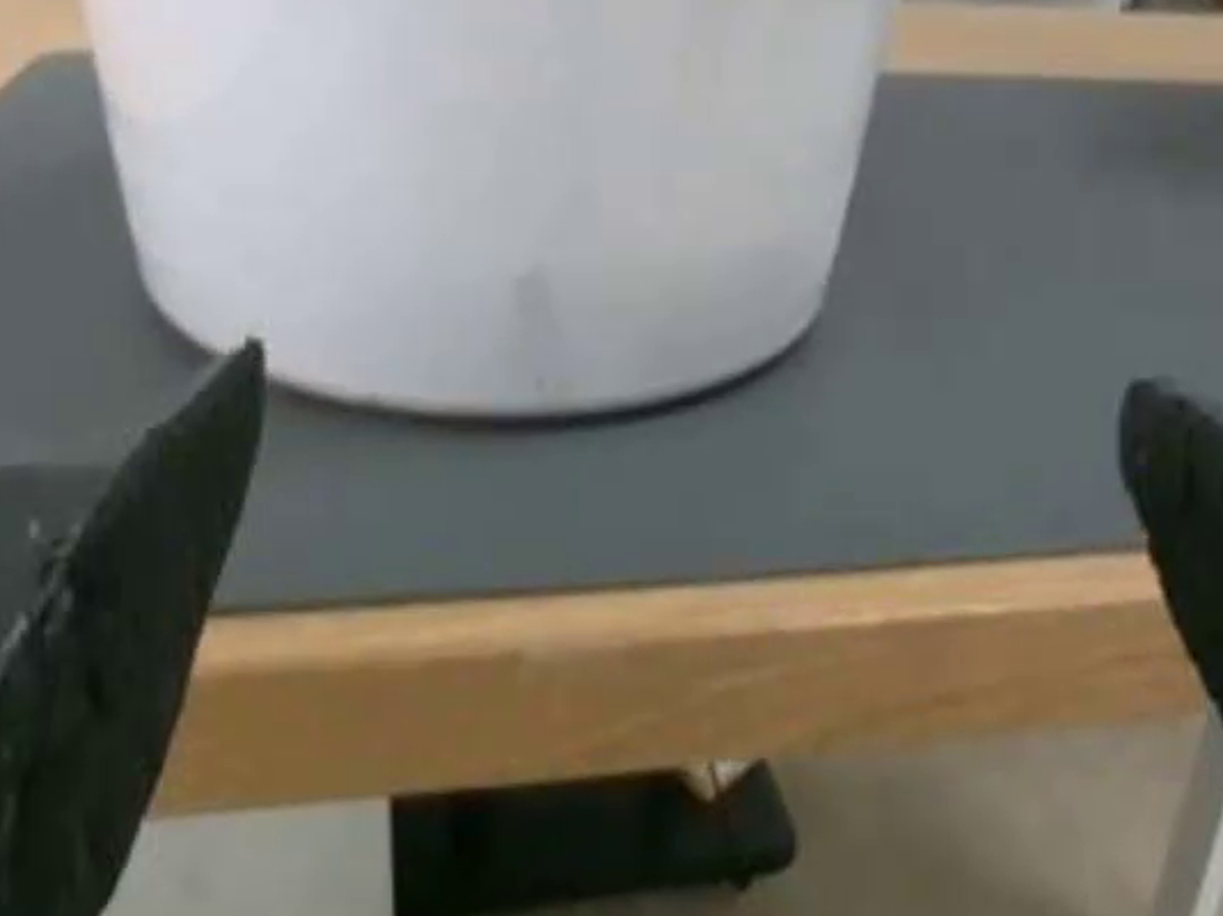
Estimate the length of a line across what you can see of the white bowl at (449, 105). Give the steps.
Real size ≈ 18.2 cm
Opposite edges: (98, 78), (861, 137)
Size in the image = √((861 − 98)² + (137 − 78)²) = 765 px
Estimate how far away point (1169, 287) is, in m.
0.374
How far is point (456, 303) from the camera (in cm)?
24.5
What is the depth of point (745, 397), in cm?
28.9
